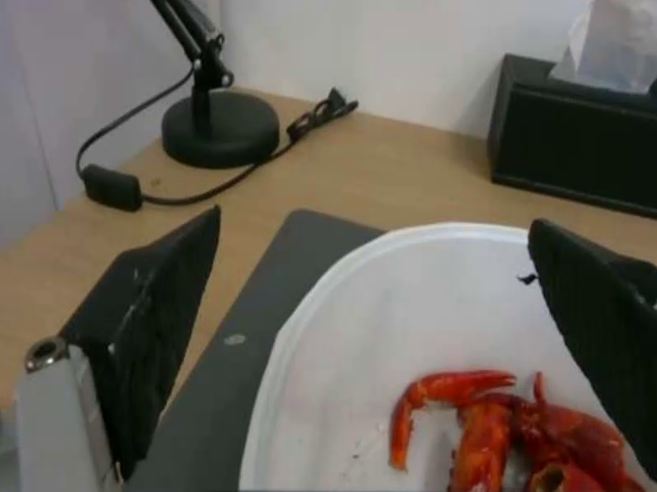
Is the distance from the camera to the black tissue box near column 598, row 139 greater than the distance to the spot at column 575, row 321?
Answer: Yes
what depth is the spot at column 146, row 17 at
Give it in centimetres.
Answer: About 64.4 cm from the camera.
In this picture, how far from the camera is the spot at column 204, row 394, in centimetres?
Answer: The camera is 25.6 cm from the spot at column 204, row 394.
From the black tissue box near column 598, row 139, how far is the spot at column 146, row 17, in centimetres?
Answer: Just about 65.9 cm.
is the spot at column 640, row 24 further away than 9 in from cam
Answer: Yes
